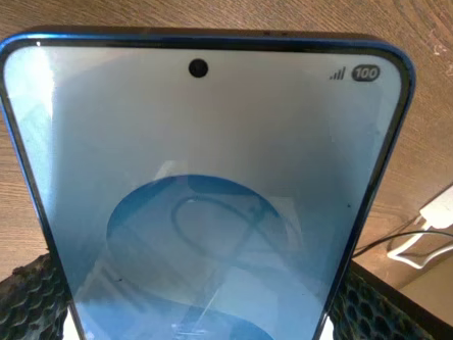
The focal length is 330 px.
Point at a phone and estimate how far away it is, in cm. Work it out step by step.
Position in the image: (202, 137)
Edges: (28, 184), (378, 184)
Size in the image = 378 - 28 = 350 px
Actual size ≈ 7.6 cm
Depth = focal length · actual size / size in the image = 330 · 7.6 / 350 = 7.2 cm
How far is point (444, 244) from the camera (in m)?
0.633
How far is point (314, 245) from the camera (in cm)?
8.0
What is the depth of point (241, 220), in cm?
7.7
